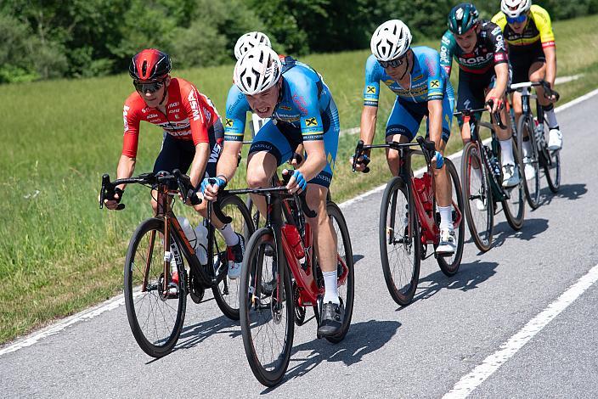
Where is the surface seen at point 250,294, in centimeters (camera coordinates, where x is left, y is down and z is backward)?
(30, 58, -1062)

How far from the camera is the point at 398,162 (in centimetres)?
1440

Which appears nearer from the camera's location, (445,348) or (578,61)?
(445,348)

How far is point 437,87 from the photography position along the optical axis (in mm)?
14250

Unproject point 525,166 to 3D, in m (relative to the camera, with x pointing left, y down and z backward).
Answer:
(-2.55, -0.37, -19.39)

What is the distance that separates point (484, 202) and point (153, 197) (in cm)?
502

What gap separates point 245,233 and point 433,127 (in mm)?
1787

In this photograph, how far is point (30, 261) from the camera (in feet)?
62.4

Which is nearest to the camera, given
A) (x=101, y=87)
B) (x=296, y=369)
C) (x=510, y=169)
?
(x=296, y=369)

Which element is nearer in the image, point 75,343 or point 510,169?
point 75,343

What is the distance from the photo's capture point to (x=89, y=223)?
21437 mm

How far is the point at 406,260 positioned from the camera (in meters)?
13.9

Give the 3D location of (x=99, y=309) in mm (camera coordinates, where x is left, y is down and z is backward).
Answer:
(1727, 954, -14906)

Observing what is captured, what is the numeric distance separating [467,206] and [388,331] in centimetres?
359

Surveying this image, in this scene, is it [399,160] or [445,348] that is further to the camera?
[399,160]

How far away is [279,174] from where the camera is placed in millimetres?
21391

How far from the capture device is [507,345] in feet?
37.5

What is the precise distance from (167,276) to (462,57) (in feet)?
21.4

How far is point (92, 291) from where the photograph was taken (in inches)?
631

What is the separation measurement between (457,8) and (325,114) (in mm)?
4388

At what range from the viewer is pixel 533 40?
21578mm

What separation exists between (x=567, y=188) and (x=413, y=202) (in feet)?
26.7

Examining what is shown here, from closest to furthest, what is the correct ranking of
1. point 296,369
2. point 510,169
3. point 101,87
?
point 296,369 → point 510,169 → point 101,87
